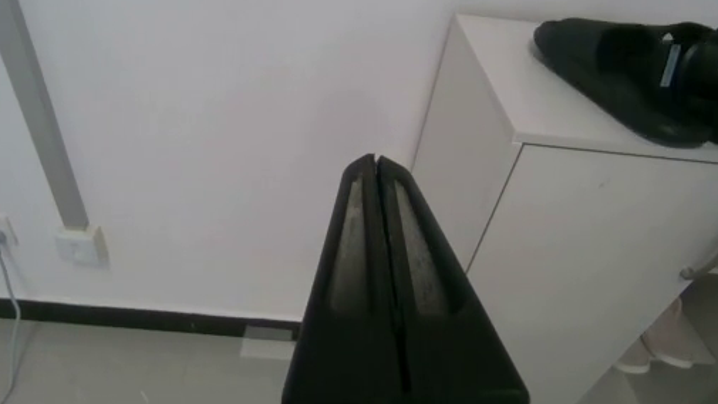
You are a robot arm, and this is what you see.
Question: Please give distance of the point at x=98, y=370 from the cabinet near x=597, y=258.
Answer: roughly 77.2 centimeters

Question: Estimate depth: the point at x=212, y=178.
Answer: 60.8 centimeters, roughly.

Question: What is the distance between the camera and the cabinet near x=597, y=258?
Answer: 38.5 centimeters, roughly.

Question: Depth of the black slippers near x=624, y=56 from the viewer?
Answer: Its depth is about 34.7 centimeters.

Question: Give me the range from the camera to the point at x=223, y=198.
Answer: It's roughly 63.2 centimeters from the lens.

Question: Which has the larger distance to the camera, the point at x=98, y=370 or the point at x=172, y=108?
Answer: I think the point at x=98, y=370.

Question: Determine whether the point at x=469, y=249 or the point at x=110, y=151 is closer to the camera.
Answer: I'd say the point at x=469, y=249.

